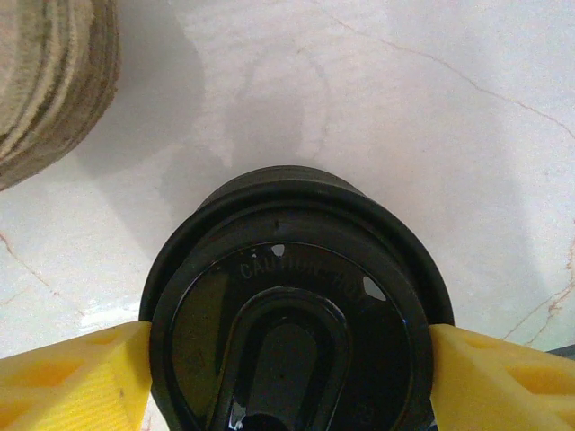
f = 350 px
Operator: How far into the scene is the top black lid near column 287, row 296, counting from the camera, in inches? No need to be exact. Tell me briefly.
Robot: About 3 in.
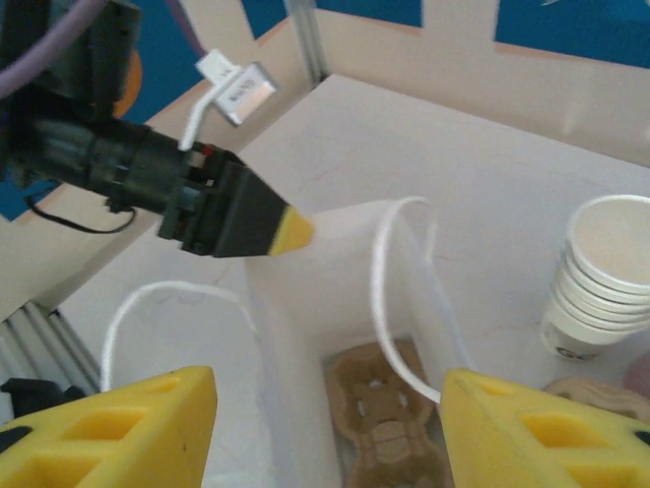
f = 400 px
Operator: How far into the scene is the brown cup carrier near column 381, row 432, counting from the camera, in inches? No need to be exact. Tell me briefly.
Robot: About 15 in.
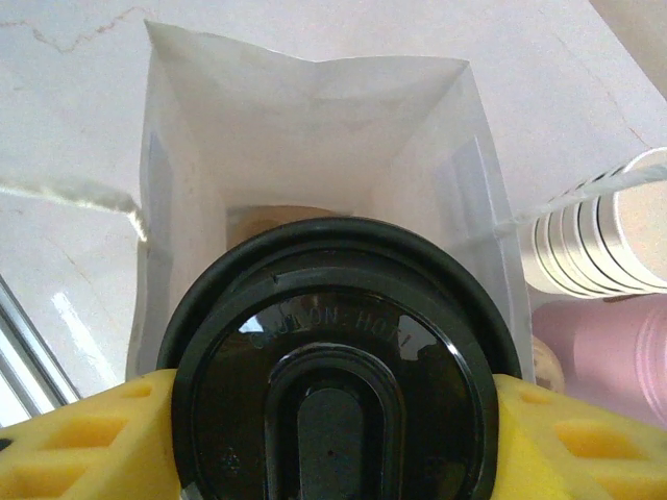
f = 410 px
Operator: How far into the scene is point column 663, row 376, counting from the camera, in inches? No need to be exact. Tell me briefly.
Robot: About 10 in.
